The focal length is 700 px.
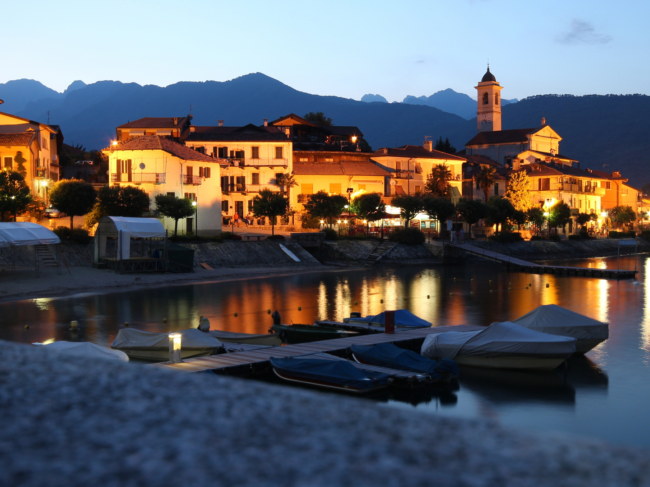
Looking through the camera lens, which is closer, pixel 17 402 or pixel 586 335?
pixel 17 402

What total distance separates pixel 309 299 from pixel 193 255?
642 inches

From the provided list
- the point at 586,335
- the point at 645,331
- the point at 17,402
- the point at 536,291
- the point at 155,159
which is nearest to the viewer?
the point at 17,402

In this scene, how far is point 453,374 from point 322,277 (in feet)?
120

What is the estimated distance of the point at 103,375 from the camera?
107 inches

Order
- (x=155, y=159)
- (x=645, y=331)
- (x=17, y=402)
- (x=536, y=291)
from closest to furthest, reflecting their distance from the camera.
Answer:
(x=17, y=402) < (x=645, y=331) < (x=536, y=291) < (x=155, y=159)

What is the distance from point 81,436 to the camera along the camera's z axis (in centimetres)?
234

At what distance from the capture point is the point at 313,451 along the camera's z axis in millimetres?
2175

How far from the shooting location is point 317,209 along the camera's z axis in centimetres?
7565

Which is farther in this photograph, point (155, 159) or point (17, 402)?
point (155, 159)

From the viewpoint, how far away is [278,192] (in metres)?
78.4

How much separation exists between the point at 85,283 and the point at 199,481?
46973mm

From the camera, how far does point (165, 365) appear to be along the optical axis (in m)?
20.5

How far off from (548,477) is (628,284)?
58901mm

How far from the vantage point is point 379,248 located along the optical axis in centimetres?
7359

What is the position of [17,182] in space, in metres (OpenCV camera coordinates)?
(-23.91, -4.75, 57.52)

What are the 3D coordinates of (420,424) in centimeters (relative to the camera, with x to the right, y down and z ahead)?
(32, 60, 231)

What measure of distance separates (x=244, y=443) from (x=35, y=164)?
74.4m

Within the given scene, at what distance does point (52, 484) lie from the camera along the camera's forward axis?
6.72 ft

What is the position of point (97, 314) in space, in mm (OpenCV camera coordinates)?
(-11195, 3520, 35985)

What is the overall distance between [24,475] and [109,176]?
235 feet

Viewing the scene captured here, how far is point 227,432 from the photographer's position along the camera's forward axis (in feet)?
7.54
